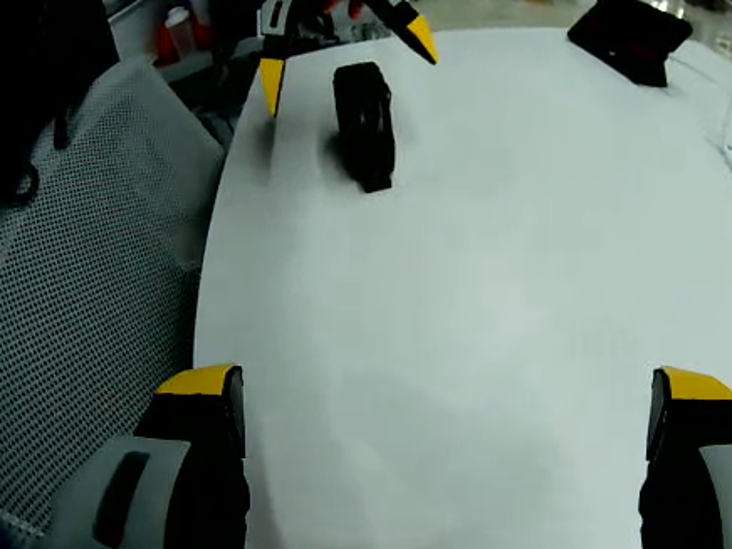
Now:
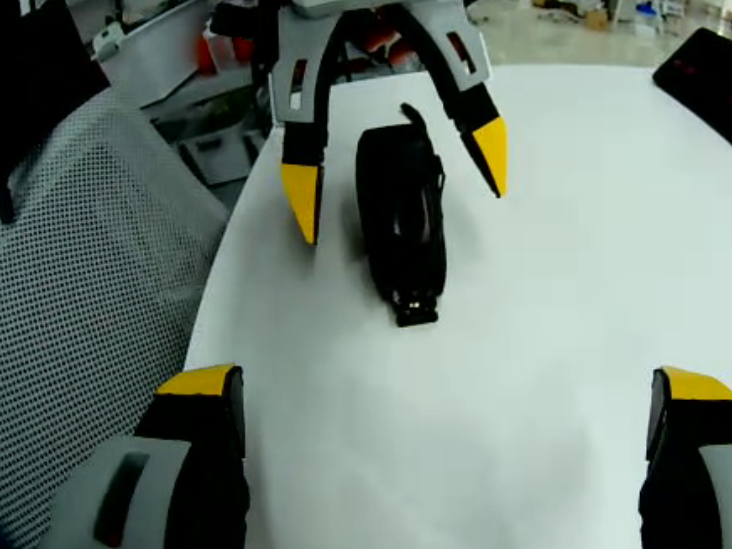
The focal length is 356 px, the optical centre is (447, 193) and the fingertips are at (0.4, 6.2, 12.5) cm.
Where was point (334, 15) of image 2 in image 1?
out of view
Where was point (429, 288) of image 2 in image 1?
[384, 169]
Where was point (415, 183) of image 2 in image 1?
[378, 90]
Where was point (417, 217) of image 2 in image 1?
[375, 113]
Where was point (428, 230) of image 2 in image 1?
[382, 123]
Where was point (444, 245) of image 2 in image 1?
[393, 144]
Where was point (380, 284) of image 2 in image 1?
[348, 167]
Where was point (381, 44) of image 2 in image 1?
[333, 7]
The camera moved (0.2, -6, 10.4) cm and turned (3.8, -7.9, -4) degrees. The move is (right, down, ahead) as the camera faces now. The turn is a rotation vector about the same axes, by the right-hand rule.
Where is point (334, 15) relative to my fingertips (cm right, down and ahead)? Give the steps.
Match in image 1: out of view, so can't triangulate
Depth ≈ 16.2 cm
Right of the camera ≈ -5.8 cm
Down from the camera ≈ -9.3 cm
From the fingertips = (right, down, depth) - fingertips = (-5.8, -9.3, 16.2) - (0.4, 6.2, 12.5) = (-6.2, -15.5, 3.7) cm
If I closed now, would that point be between the fingertips? no
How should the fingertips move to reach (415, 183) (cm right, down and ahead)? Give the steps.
Match in image 1: (378, 90)
Lens distortion: too large to triangulate
Depth ≈ 18.7 cm
Right of the camera = (x - centre x) * depth / focal length = (415 - 447) * 18.7 / 356 = -1.7 cm
Down from the camera = (y - centre y) * depth / focal length = (183 - 193) * 18.7 / 356 = -0.5 cm
From the fingertips = (right, down, depth) - fingertips = (-1.7, -0.5, 18.7) - (0.4, 6.2, 12.5) = (-2.1, -6.7, 6.2) cm
If I closed now, would that point be between the fingertips? no
